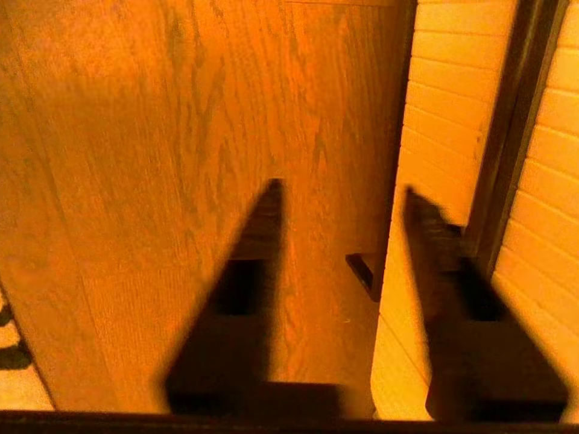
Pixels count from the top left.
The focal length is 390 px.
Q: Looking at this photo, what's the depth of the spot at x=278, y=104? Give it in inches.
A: 17.9 inches
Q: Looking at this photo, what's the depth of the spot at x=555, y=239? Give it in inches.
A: 8.7 inches
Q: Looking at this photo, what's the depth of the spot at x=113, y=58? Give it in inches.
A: 15.7 inches
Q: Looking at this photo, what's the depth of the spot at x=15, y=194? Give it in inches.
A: 16.8 inches
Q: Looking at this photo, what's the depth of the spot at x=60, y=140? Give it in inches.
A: 16.4 inches
